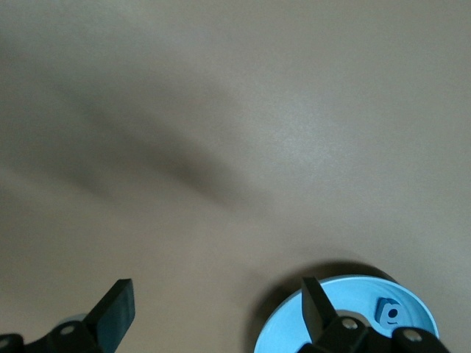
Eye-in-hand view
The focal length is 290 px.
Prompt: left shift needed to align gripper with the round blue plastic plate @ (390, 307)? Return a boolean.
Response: False

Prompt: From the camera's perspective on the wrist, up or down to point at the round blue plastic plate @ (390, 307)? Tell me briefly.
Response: Needs to go down.

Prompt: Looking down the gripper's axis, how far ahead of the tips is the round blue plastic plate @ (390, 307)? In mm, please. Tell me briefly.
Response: Close to 122 mm.

